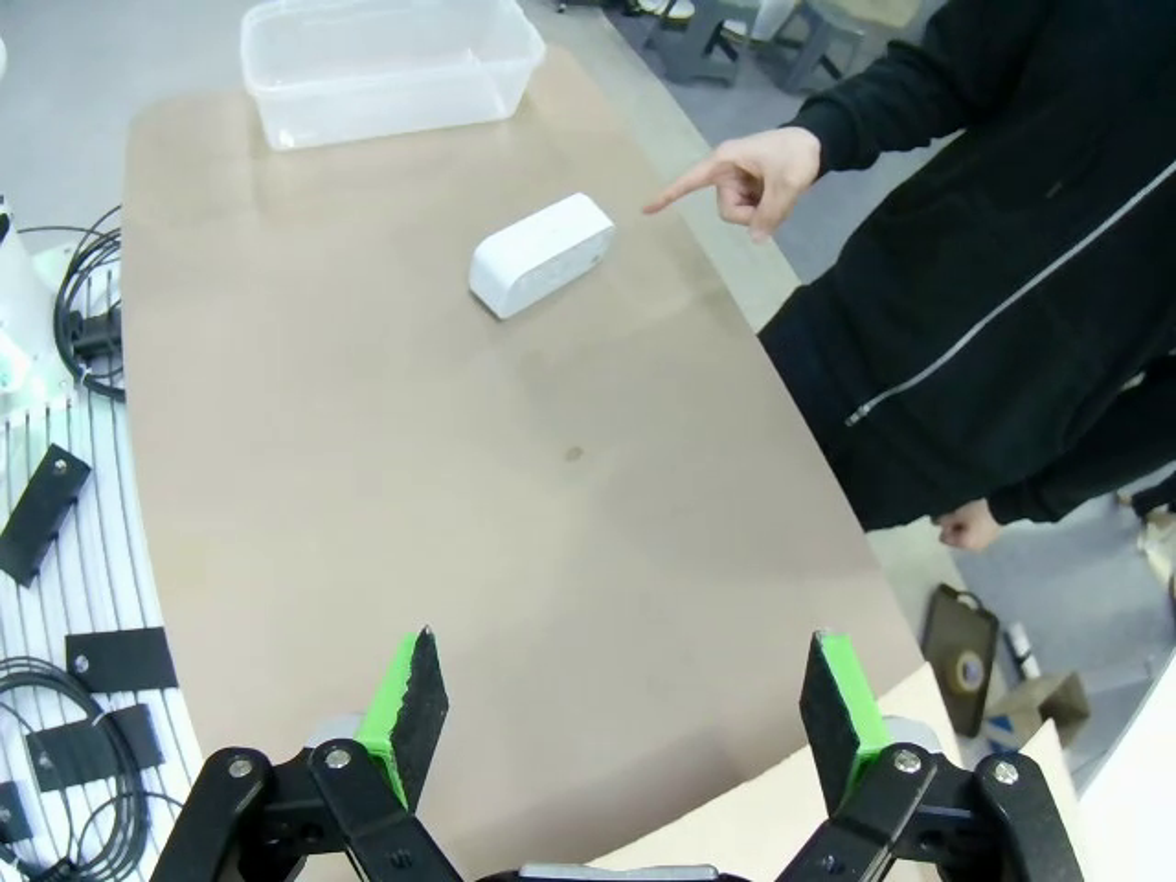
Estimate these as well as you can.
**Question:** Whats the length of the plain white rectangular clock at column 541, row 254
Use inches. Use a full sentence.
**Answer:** Measured end to end, the plain white rectangular clock at column 541, row 254 is approximately 5.7 inches.

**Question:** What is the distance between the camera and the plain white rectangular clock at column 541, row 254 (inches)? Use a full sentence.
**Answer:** Along the camera's viewing axis, the plain white rectangular clock at column 541, row 254 is 21.7 inches out.

